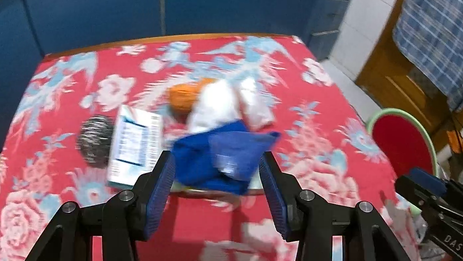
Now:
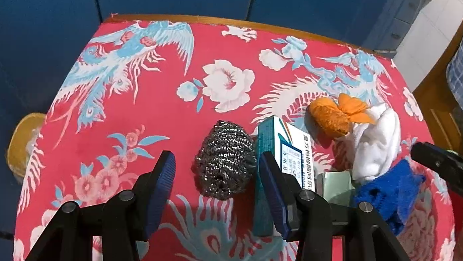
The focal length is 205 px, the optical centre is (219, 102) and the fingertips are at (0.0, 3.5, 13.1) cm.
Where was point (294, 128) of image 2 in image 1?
[144, 112]
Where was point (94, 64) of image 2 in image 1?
[34, 95]
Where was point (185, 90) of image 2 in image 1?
[85, 101]
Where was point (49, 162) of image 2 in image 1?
[10, 163]
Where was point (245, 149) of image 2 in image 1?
[103, 131]
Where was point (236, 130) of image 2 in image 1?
[98, 121]
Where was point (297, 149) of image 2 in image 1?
[141, 125]
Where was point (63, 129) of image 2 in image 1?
[17, 140]
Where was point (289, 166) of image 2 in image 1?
[128, 136]
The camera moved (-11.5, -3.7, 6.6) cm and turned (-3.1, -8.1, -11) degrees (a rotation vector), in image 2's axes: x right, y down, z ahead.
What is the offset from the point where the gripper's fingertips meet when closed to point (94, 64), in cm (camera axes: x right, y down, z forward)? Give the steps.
Same point in image 1: (34, 95)
Lens distortion: too large to triangulate
Estimated depth: about 21.8 cm
Right of the camera: about -15.5 cm
Down from the camera: about -4.7 cm
From the fingertips = (right, down, depth) - fingertips = (-15.5, -4.7, 21.8) - (0.0, 3.5, 13.1) = (-15.5, -8.2, 8.7) cm
Would the fingertips close on that exact spot? no
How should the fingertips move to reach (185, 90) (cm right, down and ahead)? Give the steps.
Same point in image 1: (85, 101)
Lens distortion: too large to triangulate
Estimated depth: about 20.8 cm
Right of the camera = (x - centre x) * depth / focal length = (185 - 219) * 20.8 / 205 = -3.4 cm
Down from the camera = (y - centre y) * depth / focal length = (90 - 102) * 20.8 / 205 = -1.2 cm
From the fingertips = (right, down, depth) - fingertips = (-3.4, -1.2, 20.8) - (0.0, 3.5, 13.1) = (-3.4, -4.7, 7.7) cm
Would the fingertips close on that exact spot? no
